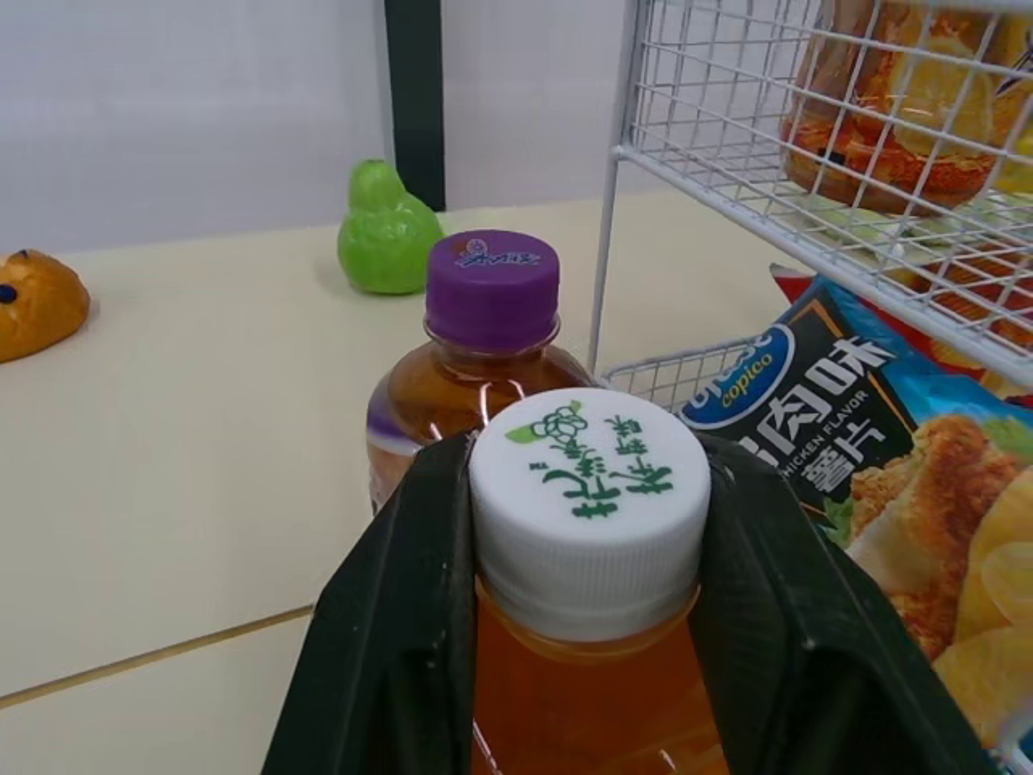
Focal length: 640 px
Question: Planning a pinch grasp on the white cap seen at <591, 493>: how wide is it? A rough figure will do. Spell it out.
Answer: three centimetres

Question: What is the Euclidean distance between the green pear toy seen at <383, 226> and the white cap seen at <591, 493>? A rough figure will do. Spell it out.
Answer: thirty-eight centimetres

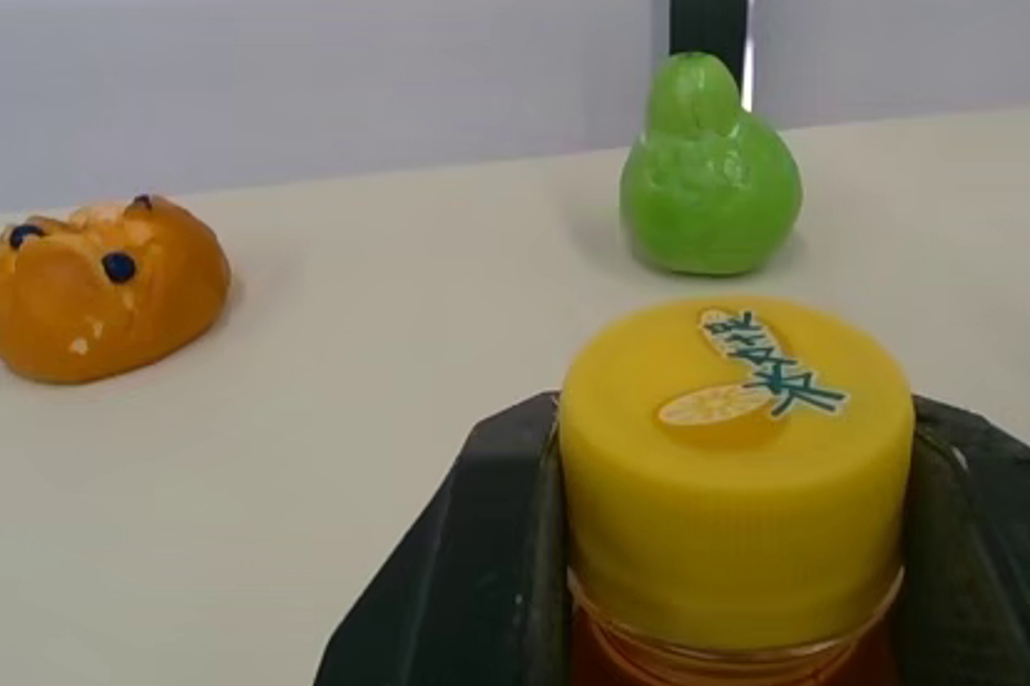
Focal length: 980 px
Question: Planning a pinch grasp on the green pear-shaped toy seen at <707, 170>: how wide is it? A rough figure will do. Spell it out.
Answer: seven centimetres

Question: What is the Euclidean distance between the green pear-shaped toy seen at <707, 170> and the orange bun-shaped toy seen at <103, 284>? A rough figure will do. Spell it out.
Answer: twenty-two centimetres

